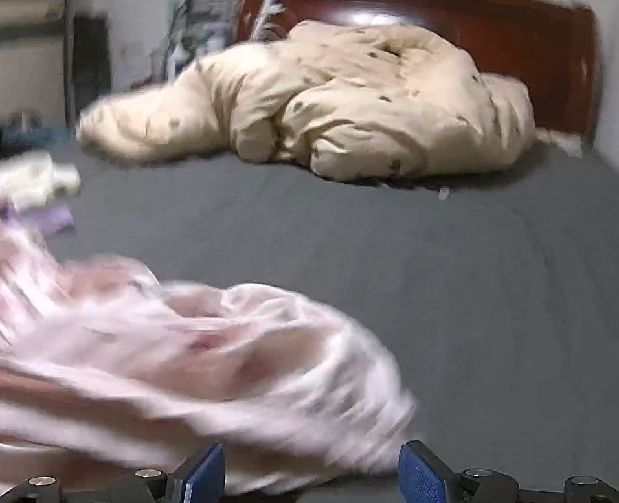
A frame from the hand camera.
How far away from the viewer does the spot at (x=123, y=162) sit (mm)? Estimated at 879 mm.
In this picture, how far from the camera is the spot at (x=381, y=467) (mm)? 263 mm.
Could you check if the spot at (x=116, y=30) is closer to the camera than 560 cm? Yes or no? yes
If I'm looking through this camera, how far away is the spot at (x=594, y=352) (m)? 0.391 m.
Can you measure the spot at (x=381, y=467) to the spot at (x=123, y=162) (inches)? It's about 31.4 in.
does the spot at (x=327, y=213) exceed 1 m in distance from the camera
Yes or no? no
